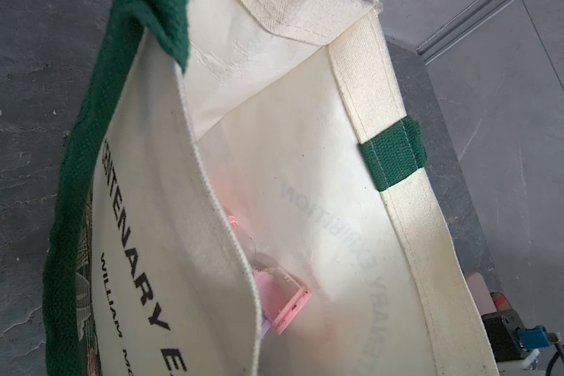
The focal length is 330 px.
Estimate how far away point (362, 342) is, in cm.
22.9
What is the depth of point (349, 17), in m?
0.167
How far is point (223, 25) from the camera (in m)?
0.155
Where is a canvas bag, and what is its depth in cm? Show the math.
Position in the image: (243, 112)
Edges: (46, 328), (437, 205)
Apparent size = sqrt((437 - 46)**2 + (328 - 205)**2) = 410 px
Physical size ~ 27.9 cm
Distance = focal length * physical size / apparent size = 330 * 27.9 / 410 = 22.5 cm
